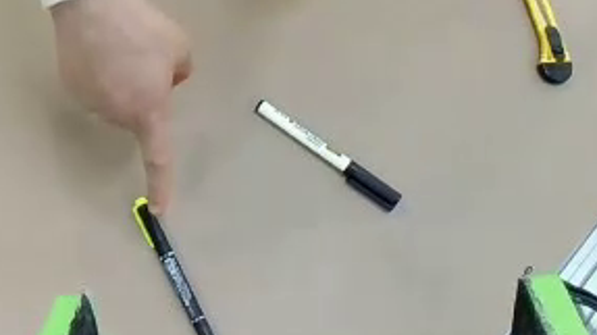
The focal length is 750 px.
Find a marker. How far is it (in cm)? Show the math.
Location: (371, 186)
Opposite edges: (258, 106), (396, 204)
Span in the image = √((396 - 258)² + (204 - 106)²) = 169 px
Actual span ≈ 13.5 cm
Distance from the camera = focal length · actual span / span in the image = 750 · 13.5 / 169 = 59.9 cm
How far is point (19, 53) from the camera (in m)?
0.592
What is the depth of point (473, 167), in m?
0.625
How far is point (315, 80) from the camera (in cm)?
63.5
